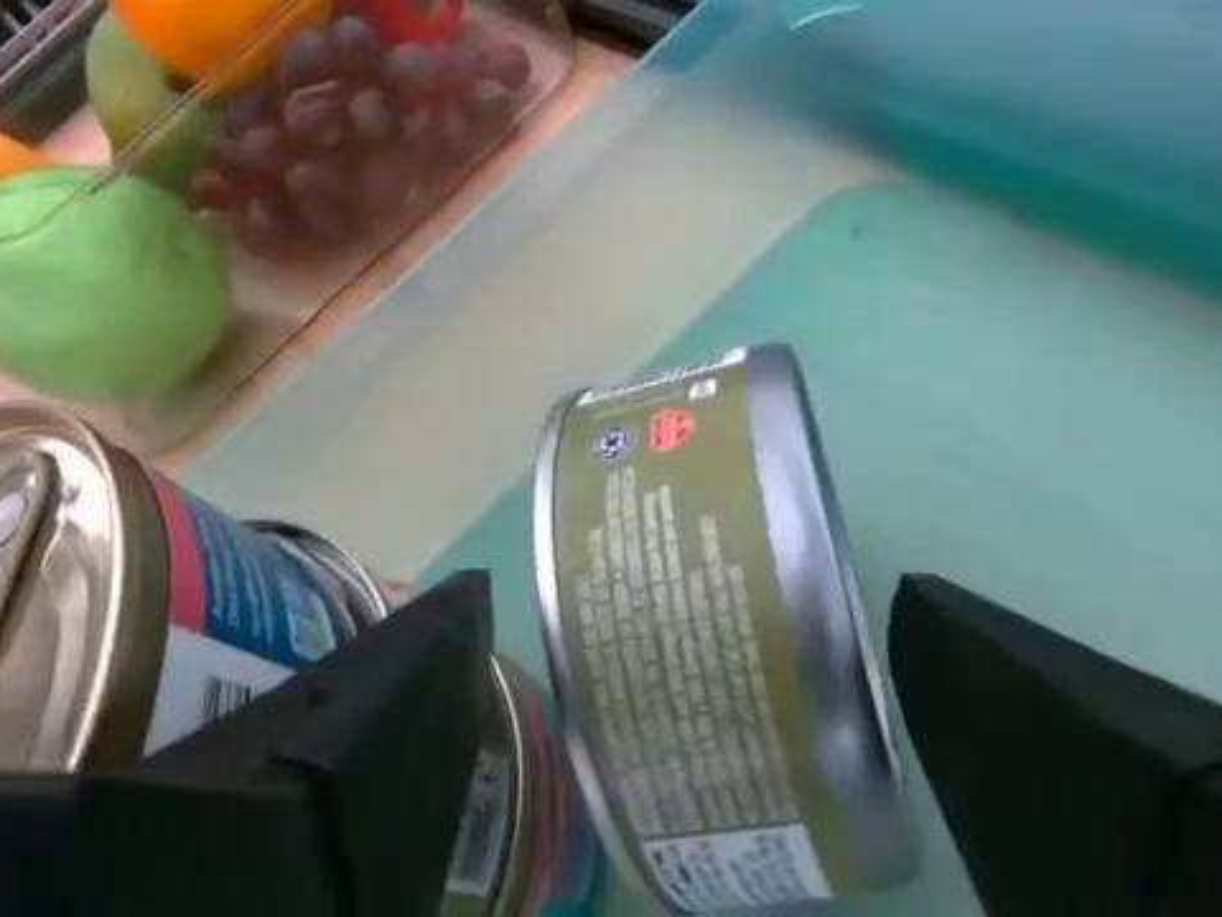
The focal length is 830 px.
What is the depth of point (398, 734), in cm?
7.0
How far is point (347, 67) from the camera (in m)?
0.261
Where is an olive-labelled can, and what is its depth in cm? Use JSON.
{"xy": [709, 612], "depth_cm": 9.5}
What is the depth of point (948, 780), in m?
0.089
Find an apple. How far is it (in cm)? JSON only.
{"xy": [92, 281], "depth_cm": 25.1}
